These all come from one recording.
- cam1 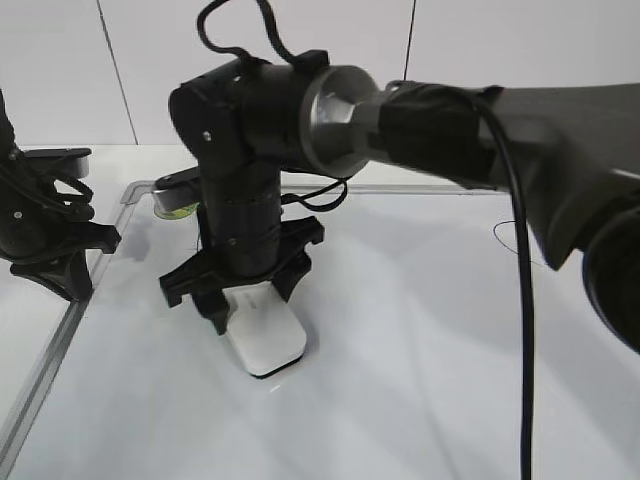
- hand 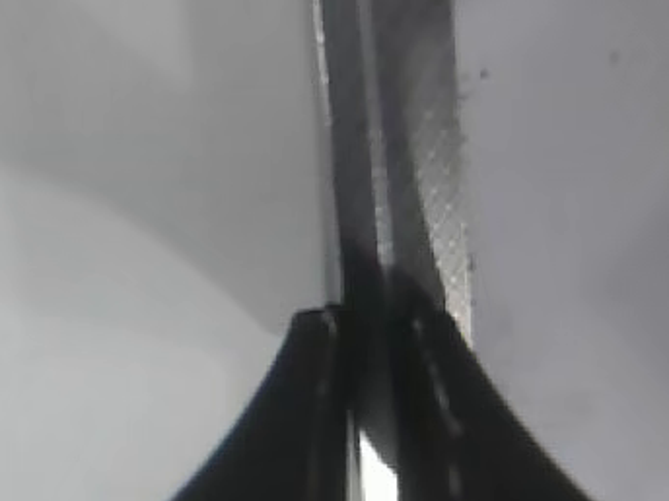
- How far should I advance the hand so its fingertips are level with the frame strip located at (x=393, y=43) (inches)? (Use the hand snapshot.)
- Looking down the gripper's axis, the fingertips are behind the frame strip located at (x=393, y=43) by 1.2 inches.
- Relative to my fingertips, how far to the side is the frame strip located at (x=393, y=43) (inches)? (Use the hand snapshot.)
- Seen from the wrist camera, the frame strip located at (x=393, y=43) is offset from the fingertips by 0.1 inches right.
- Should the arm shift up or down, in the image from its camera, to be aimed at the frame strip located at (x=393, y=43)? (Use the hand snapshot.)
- For the fingers to point right at the frame strip located at (x=393, y=43), the wrist-cam view says move up.
